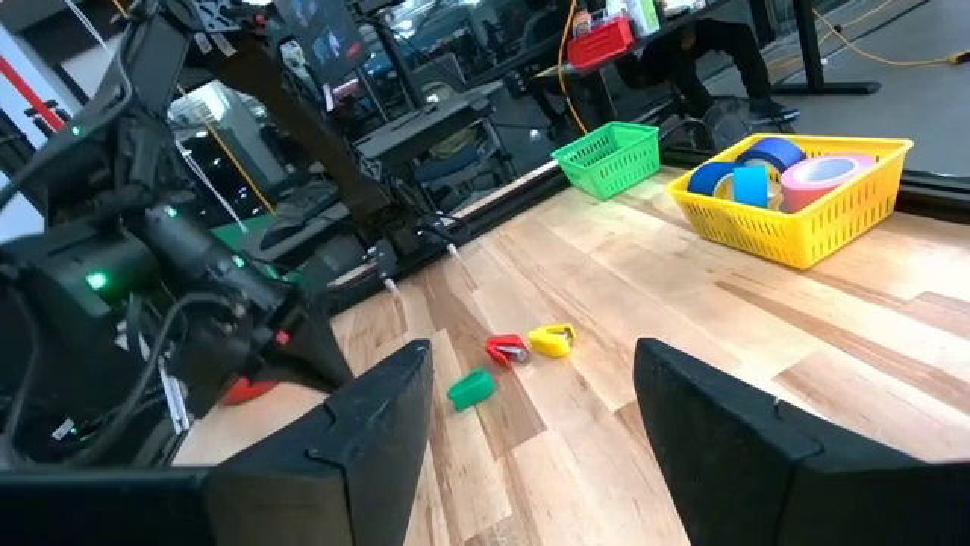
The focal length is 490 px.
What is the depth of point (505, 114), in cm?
365.1
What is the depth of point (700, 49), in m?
2.80
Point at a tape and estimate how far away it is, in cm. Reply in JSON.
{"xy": [823, 172], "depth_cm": 37.6}
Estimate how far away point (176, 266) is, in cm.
33.7
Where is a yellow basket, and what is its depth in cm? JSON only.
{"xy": [793, 240], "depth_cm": 35.1}
